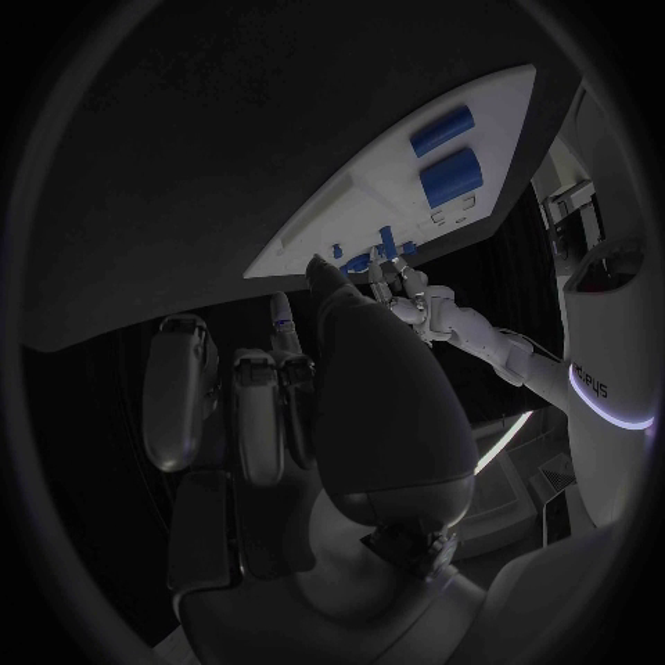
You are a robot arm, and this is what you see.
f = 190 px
What's the z-distance of the point at (373, 216) from the camera? About 7 inches.
Could you tell me how far apart the point at (164, 244) and the point at (279, 236) really are? About 5 inches.
Find the distance between the point at (470, 229) and the camera. About 15 inches.
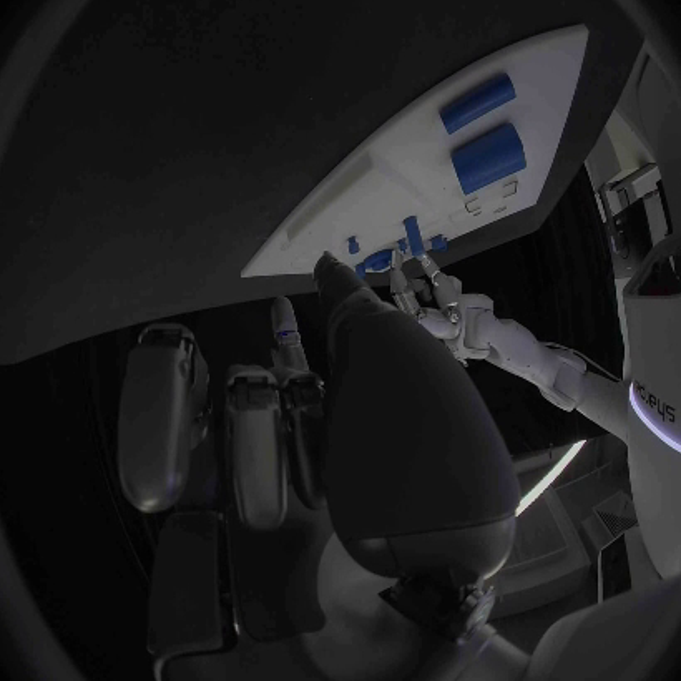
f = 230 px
What's the z-distance of the point at (379, 228) from the camera? About 9 inches.
Could you tell me how far apart the point at (321, 230) and the point at (514, 278) really are? About 54 inches.
Find the distance between the point at (514, 278) and the camera. About 42 inches.
